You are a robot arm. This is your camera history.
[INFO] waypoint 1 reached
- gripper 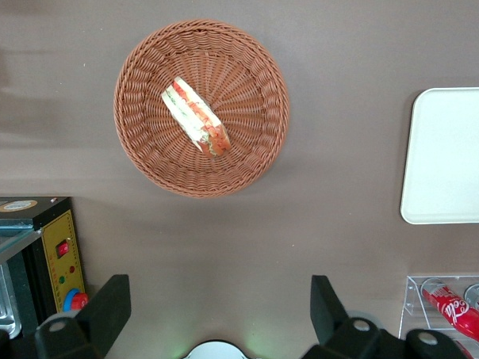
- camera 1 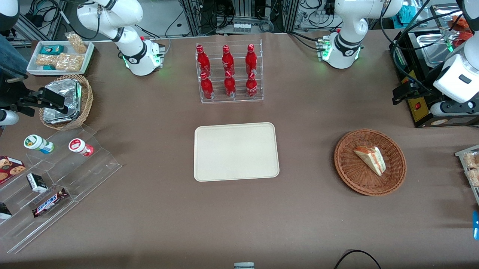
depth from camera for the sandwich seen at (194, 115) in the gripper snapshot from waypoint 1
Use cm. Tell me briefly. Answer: Looks like 47cm.
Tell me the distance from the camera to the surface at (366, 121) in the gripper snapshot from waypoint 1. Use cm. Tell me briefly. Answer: Approximately 57cm.
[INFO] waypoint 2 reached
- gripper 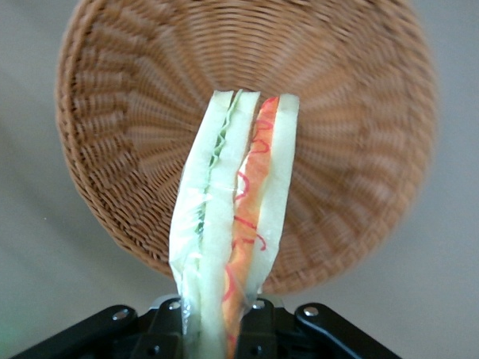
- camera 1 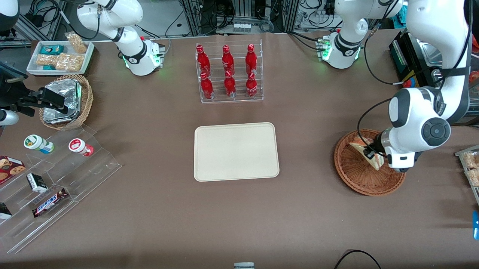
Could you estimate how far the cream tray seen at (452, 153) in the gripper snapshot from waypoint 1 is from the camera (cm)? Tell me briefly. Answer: About 58cm from the camera.
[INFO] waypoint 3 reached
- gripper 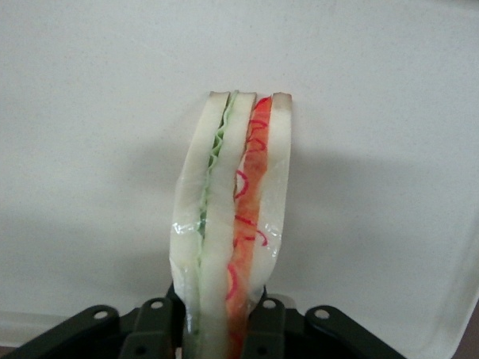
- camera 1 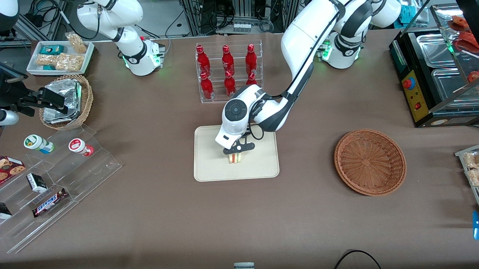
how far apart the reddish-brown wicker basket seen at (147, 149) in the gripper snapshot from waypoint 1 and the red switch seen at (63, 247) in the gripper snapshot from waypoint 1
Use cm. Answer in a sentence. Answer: I get 25cm.
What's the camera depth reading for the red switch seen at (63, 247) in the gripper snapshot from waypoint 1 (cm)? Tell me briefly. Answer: Close to 58cm.
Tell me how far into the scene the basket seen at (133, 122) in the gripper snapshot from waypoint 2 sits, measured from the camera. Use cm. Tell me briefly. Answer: 29cm from the camera.
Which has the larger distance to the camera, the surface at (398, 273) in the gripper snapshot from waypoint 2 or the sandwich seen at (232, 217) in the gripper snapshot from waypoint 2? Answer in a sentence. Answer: The surface at (398, 273) in the gripper snapshot from waypoint 2 is more distant.
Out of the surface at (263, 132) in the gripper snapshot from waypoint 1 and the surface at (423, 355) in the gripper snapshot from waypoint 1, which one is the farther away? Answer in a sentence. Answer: The surface at (263, 132) in the gripper snapshot from waypoint 1 is farther.
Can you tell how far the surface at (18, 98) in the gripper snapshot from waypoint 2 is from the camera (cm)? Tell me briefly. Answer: Approximately 32cm.
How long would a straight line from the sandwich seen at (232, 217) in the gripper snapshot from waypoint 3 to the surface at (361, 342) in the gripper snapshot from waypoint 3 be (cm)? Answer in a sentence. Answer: It's about 6cm.
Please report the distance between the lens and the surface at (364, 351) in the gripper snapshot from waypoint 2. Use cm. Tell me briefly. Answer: 9cm.
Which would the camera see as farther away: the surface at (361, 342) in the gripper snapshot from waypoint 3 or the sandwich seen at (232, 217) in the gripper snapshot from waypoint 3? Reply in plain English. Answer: The sandwich seen at (232, 217) in the gripper snapshot from waypoint 3, I'd say.
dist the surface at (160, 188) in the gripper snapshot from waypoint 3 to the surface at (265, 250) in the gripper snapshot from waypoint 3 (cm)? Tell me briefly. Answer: ~10cm
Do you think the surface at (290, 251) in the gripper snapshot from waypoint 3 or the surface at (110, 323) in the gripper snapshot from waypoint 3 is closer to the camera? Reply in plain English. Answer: Looks like the surface at (110, 323) in the gripper snapshot from waypoint 3.
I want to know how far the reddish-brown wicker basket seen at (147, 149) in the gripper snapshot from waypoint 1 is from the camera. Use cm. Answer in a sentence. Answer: The camera is 56cm from the reddish-brown wicker basket seen at (147, 149) in the gripper snapshot from waypoint 1.
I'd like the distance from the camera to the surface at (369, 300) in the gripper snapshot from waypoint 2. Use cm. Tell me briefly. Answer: 32cm or so.
